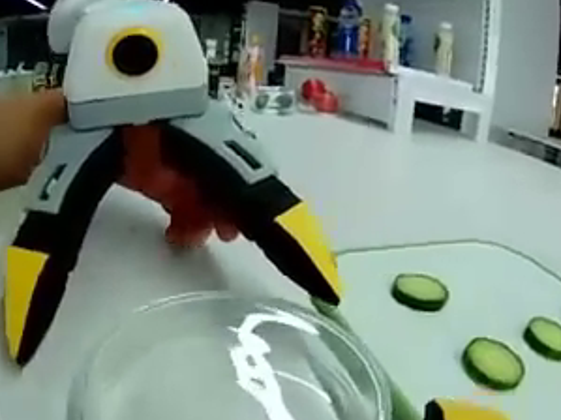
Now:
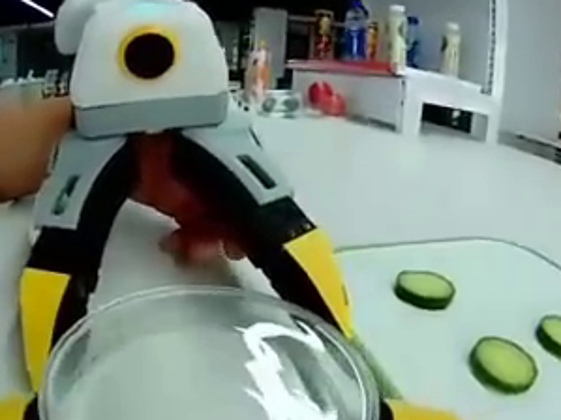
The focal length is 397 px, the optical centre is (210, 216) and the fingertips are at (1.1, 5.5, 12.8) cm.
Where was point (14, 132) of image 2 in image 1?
[6, 124]
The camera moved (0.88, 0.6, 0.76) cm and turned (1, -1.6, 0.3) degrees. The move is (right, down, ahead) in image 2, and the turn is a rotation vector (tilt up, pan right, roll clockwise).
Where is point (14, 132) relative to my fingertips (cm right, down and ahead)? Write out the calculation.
Same point in image 1: (6, 124)
Lens distortion: too large to triangulate
Depth by eye ~ 27.6 cm
Right of the camera ~ -15.3 cm
Down from the camera ~ -6.6 cm
Offset = (right, down, depth) - fingertips = (-15.3, -6.6, 27.6) - (1.1, 5.5, 12.8) = (-16.4, -12.1, 14.8) cm
Would closing now pinch that exact spot? no
